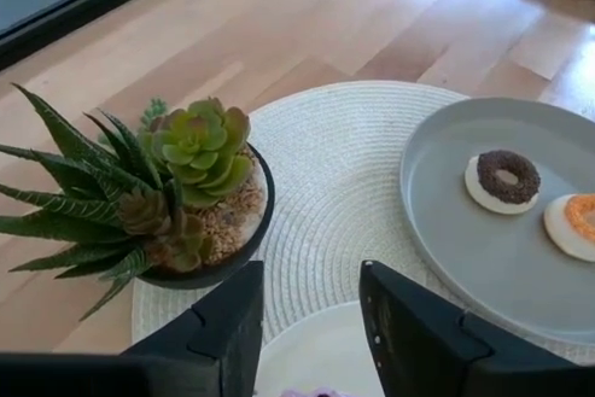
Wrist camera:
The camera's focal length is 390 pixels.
what side of the grey plate at (573, 299) is the gripper on, horizontally speaking, in this image?
left
Determine whether a 300 millimetres forward translation of the gripper leaves the fingertips short of the point level with the grey plate at (573, 299). Yes or no?
no
